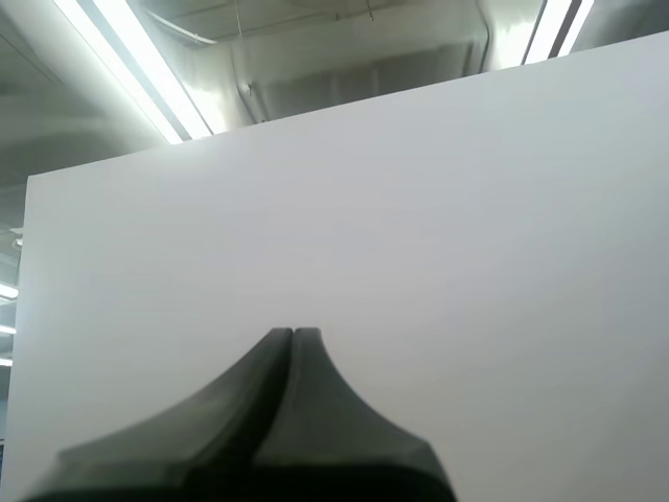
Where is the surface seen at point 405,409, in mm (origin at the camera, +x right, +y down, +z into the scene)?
(74, 187, 474)

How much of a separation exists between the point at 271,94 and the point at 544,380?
89.23 inches

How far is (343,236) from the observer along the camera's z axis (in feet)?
1.839

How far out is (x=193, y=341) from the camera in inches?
21.11

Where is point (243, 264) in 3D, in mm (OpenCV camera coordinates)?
(-137, 20, 566)

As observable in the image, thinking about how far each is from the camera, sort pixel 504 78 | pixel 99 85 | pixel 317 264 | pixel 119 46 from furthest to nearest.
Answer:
1. pixel 99 85
2. pixel 119 46
3. pixel 504 78
4. pixel 317 264

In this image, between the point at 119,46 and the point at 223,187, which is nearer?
the point at 223,187

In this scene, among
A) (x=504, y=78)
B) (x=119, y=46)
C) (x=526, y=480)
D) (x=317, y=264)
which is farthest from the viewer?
(x=119, y=46)

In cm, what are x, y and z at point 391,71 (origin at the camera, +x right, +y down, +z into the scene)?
(28.4, -102.3, 232.3)

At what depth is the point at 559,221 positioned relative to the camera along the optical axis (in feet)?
1.747

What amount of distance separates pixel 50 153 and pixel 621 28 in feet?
10.576

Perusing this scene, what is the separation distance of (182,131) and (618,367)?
2293 mm

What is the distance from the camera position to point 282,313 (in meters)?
0.534

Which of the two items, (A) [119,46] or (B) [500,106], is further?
(A) [119,46]

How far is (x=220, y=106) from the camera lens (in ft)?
7.843

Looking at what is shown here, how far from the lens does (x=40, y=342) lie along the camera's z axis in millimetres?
564

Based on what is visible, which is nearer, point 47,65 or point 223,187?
point 223,187

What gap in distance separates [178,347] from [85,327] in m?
0.146

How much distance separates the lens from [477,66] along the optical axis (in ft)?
7.606

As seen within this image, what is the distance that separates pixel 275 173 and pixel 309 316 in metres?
0.227

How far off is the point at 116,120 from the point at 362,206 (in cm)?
222.1

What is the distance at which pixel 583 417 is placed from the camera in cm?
45.0

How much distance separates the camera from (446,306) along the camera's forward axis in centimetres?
51.0
